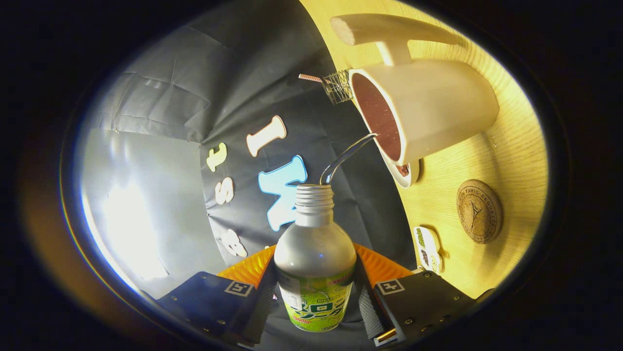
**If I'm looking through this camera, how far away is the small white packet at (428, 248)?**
The small white packet at (428, 248) has a depth from the camera of 24.0 cm.

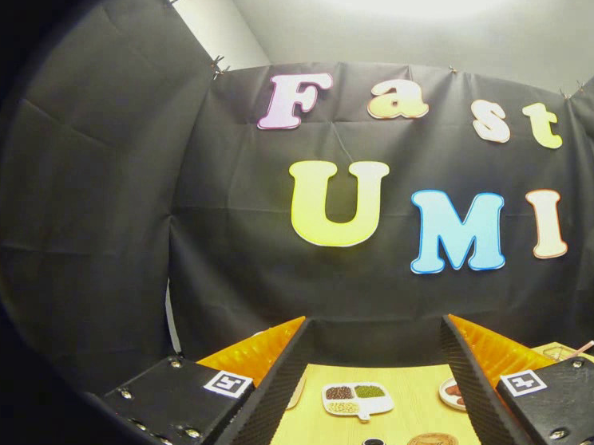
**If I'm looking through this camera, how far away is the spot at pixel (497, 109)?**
The spot at pixel (497, 109) has a depth from the camera of 72.0 cm.

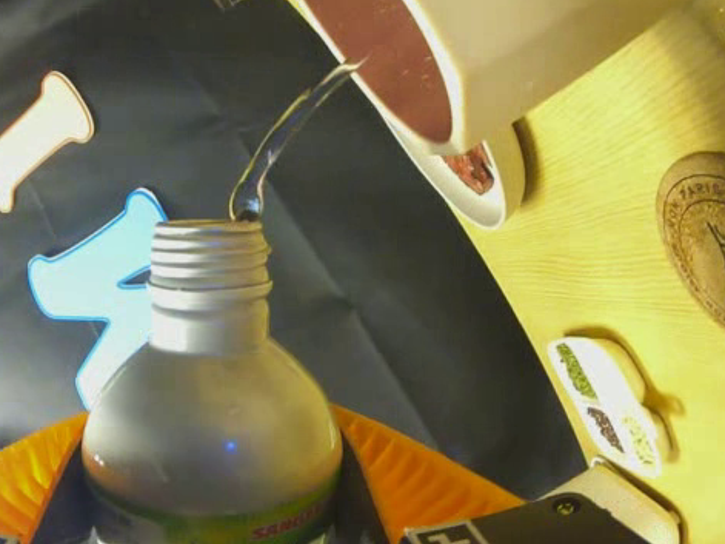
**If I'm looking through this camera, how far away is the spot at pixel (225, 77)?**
The spot at pixel (225, 77) has a depth from the camera of 62.6 cm.

